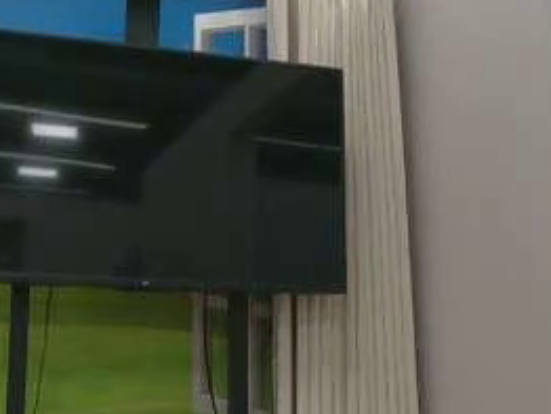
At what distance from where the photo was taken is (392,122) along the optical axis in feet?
7.19

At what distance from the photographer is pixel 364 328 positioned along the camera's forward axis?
2.04m

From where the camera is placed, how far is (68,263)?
68.93 inches

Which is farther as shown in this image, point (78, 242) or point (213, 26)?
point (213, 26)

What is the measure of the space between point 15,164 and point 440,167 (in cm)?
101.6

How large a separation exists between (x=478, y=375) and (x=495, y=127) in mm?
557

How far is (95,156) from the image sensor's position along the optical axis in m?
1.81

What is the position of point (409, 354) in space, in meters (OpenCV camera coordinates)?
(0.330, 0.369, 2.057)

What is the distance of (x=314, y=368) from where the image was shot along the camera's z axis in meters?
1.98

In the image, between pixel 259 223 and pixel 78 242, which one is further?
pixel 259 223

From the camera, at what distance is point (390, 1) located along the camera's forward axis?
2.28 metres

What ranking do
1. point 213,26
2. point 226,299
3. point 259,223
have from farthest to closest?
point 213,26 > point 226,299 > point 259,223

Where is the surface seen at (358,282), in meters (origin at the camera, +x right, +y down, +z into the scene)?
(0.204, 0.191, 2.062)

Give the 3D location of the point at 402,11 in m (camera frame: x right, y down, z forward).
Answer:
(0.348, -0.538, 2.334)

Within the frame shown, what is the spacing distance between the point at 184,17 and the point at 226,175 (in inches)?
22.02

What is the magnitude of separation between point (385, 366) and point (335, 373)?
0.13 m

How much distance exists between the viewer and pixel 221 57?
6.412 feet

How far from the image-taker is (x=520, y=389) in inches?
67.39

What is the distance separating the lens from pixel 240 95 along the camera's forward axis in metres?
1.96

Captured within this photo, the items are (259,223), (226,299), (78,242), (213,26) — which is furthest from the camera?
(213,26)

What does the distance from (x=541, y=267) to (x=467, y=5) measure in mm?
701

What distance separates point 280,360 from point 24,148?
30.60 inches

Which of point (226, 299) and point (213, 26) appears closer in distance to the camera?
point (226, 299)
